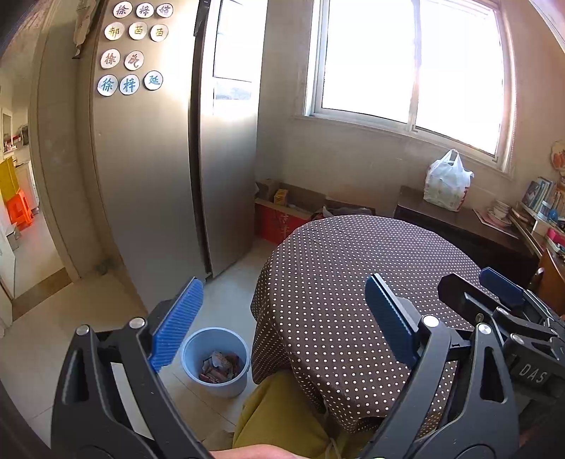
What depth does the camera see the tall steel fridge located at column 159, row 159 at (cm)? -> 69.3 cm from the camera.
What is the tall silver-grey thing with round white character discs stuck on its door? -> It is a refrigerator.
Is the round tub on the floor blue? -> Yes, it's blue.
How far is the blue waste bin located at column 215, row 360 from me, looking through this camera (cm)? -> Depth: 67.8 cm.
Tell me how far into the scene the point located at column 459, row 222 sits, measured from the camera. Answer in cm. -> Its depth is about 81.2 cm.
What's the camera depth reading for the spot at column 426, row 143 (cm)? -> The spot at column 426, row 143 sits about 105.6 cm away.
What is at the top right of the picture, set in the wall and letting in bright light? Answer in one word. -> Window
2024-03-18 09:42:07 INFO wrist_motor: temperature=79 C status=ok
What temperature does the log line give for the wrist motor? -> The log gives the wrist motor temperature as 79 C.
